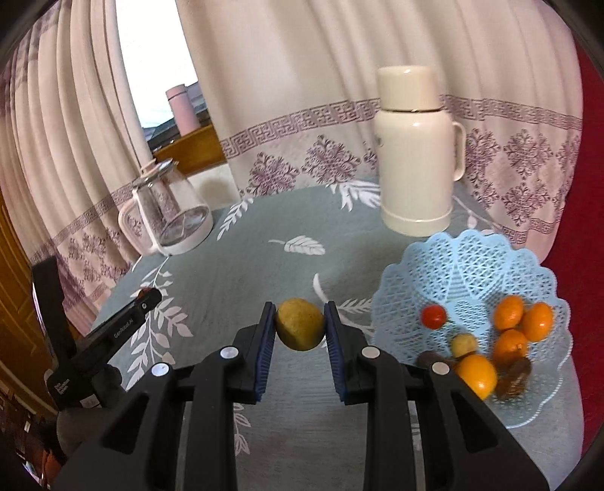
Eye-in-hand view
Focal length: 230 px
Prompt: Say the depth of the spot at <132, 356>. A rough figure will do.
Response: 10 inches from the camera.

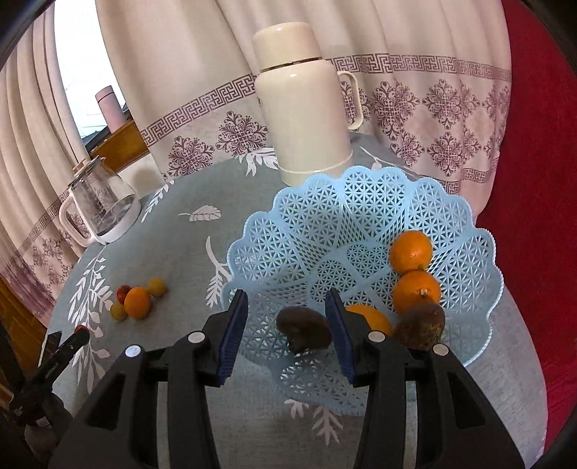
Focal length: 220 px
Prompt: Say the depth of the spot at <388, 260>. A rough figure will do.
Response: 8 inches from the camera.

